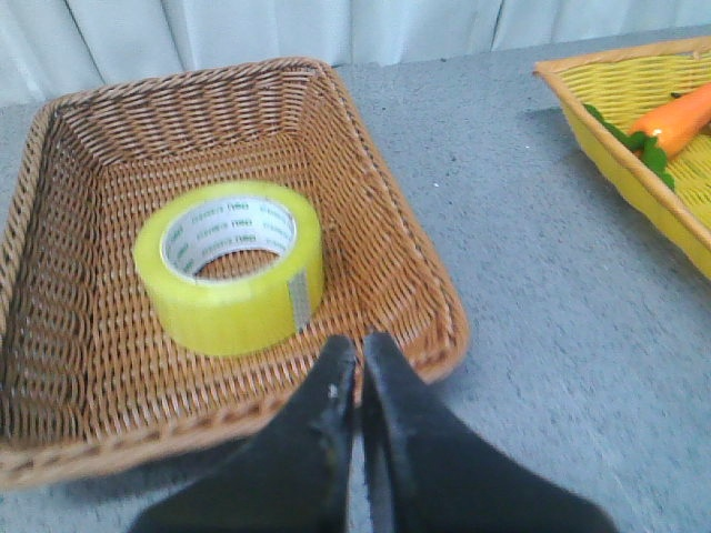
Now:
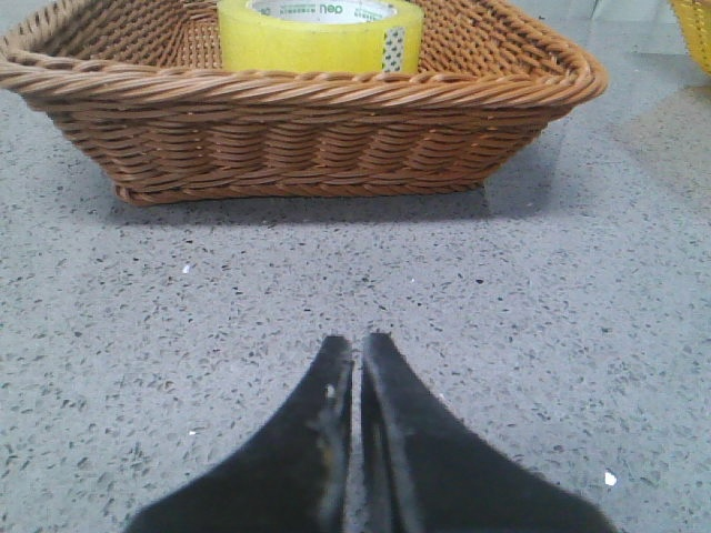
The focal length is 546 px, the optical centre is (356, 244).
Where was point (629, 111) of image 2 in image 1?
[516, 222]
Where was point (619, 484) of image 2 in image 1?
out of view
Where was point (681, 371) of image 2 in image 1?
out of view
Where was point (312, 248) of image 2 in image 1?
hidden
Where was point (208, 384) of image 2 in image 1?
out of view
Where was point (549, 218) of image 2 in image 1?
hidden
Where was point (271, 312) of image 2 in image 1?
out of view
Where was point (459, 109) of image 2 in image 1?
hidden
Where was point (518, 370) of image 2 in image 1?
out of view
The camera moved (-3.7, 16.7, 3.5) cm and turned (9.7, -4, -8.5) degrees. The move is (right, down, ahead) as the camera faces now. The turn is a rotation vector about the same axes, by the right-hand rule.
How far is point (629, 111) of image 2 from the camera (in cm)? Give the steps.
In image 1: (516, 222)
Lens distortion: small
Without the rotation = (516, 222) rotated by (-9.7, 4, 8.5) degrees = (555, 343)
Parallax in y = 343 - 111 = 232 px
Pixels from centre = 343 - 244 = 99 px
Depth = (focal length * move down - pixels from centre * move ahead) / parallax = (546 * 16.7 - 99 * 3.5) / 232 = (9118.2 - 346.5) / 232 = 8771.7 / 232 = 37.8 cm
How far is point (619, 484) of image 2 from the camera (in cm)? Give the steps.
In image 1: out of view, so can't triangulate
Estimated depth ≈ 14.8 cm
